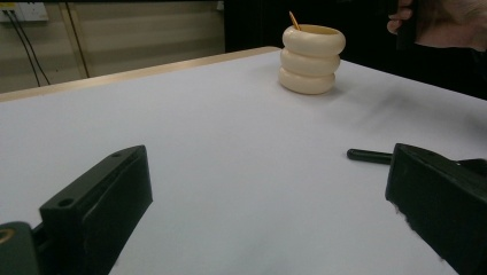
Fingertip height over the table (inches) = 4.1
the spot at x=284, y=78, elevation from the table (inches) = 0.7
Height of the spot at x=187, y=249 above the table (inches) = 0.0
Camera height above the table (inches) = 6.8
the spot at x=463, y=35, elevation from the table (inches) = 4.6
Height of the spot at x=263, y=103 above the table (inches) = 0.0
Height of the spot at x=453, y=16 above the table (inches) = 5.5
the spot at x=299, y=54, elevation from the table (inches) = 2.6
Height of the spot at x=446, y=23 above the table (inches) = 5.0
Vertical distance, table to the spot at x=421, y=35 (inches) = 4.3
